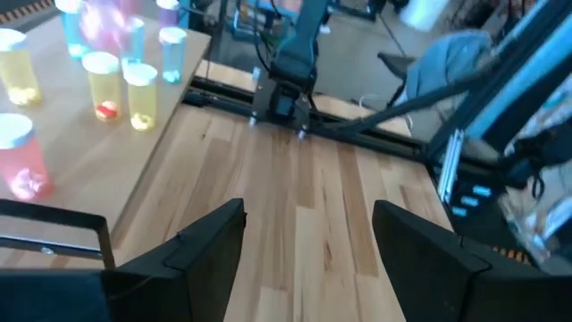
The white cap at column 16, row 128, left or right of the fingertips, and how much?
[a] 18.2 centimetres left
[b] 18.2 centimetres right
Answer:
a
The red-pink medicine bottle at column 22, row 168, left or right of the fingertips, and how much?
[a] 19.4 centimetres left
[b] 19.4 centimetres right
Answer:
a
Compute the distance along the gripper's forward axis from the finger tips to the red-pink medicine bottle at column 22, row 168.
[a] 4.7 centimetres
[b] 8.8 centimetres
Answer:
b
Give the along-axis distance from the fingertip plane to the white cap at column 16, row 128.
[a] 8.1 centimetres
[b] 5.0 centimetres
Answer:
a
